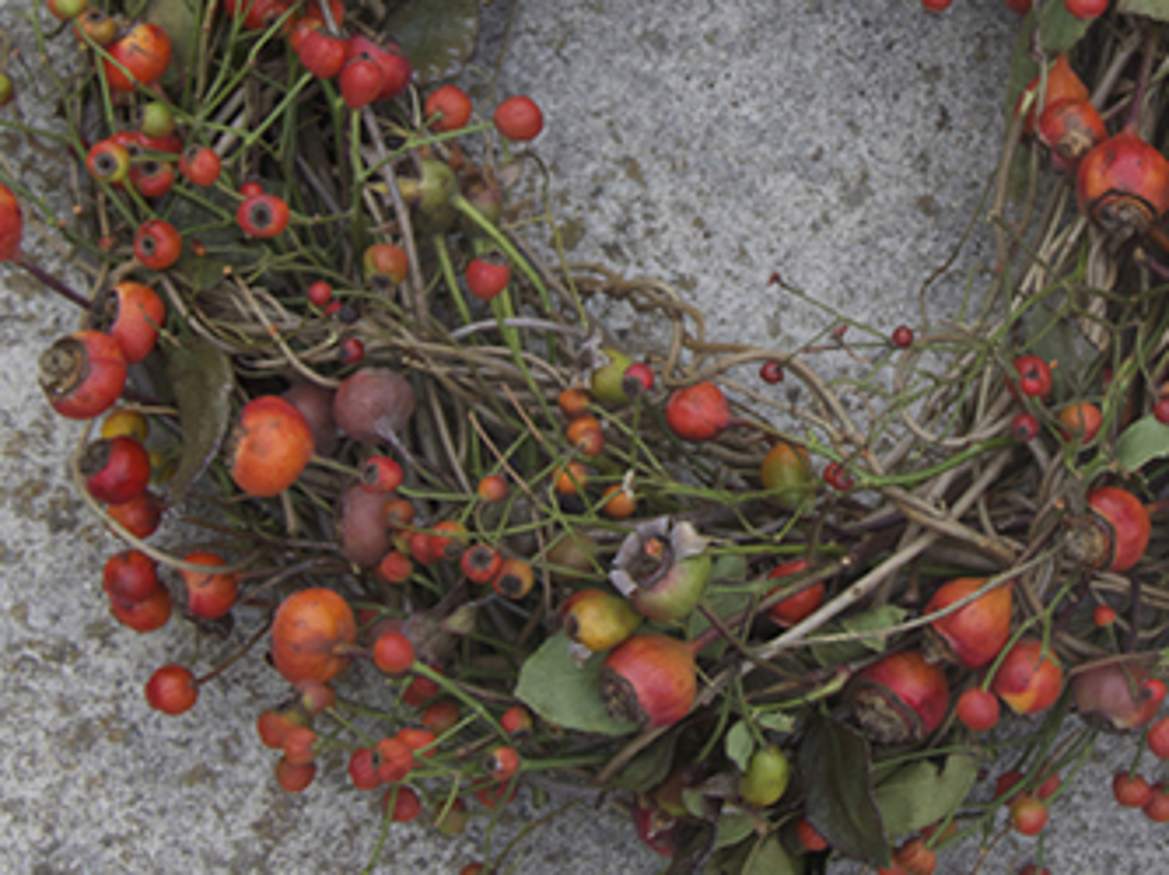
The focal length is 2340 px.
Find the depth of the twig wreath located at <656, 467>. Answer: 478 mm
Roughly how far is the green leaf located at <197, 404> from the twig wreath located at <656, 467> in the actual scene? Answer: 94 mm
What is the true 3D distance from the spot at <985, 22> to the spot at <568, 463>? Answer: 148 mm
From the spot at <337, 278>, how far is the spot at <712, 162>? Answer: 100 mm
